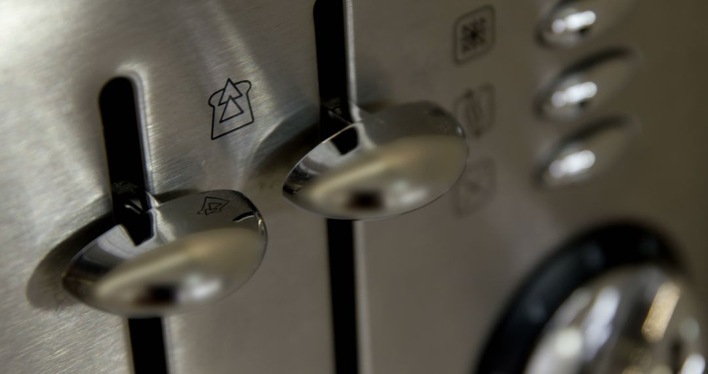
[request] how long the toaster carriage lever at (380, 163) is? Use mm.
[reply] about 32 millimetres
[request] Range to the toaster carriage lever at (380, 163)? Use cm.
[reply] about 23.1 centimetres
